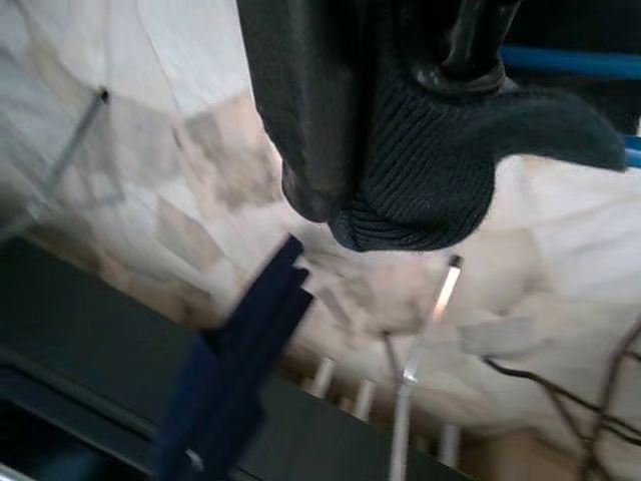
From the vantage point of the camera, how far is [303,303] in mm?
947

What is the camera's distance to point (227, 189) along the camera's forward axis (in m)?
1.12

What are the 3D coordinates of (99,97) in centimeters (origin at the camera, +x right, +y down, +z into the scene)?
(-56.7, -38.5, 101.3)

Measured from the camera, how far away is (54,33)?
958mm

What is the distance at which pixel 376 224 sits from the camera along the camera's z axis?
0.263ft

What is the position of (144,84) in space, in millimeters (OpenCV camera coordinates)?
(-435, -402, 976)

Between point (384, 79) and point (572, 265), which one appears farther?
point (572, 265)

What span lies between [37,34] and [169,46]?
373 millimetres

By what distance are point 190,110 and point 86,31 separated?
0.949 ft

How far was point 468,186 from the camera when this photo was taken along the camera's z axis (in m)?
0.07

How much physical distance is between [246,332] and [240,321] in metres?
0.03

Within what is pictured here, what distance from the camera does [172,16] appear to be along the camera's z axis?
2.782 ft

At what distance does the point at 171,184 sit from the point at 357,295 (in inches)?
25.64

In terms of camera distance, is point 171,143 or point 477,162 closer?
point 477,162

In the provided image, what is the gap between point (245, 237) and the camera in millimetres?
1236

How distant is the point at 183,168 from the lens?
3.679 ft

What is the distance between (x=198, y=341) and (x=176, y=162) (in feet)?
1.84

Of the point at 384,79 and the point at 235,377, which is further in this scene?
the point at 235,377

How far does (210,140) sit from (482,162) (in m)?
1.04

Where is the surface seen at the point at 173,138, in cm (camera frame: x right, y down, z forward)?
(-39.3, -29.1, 106.0)

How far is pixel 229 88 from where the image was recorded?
91.4 cm
